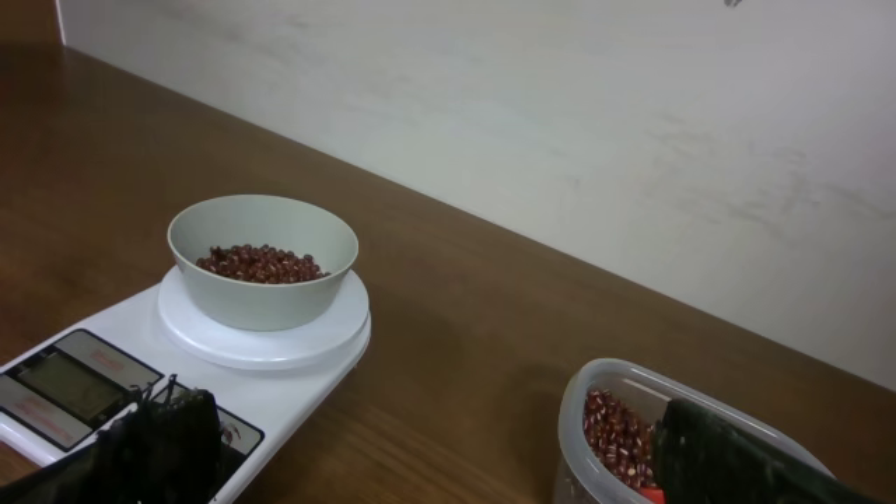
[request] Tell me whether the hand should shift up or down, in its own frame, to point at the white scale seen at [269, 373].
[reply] Down
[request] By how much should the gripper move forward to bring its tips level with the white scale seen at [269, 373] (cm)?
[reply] 15.5 centimeters
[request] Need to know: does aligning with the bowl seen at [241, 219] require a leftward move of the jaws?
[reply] Yes
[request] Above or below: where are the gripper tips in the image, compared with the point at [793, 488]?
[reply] Above
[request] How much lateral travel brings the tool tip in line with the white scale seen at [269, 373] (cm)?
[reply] Left: 11.1 centimeters
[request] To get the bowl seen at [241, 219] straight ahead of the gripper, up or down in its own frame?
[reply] Down
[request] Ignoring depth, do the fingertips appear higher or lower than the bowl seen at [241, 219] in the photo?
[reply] Lower
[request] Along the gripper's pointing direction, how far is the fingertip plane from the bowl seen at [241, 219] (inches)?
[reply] 10.0 inches
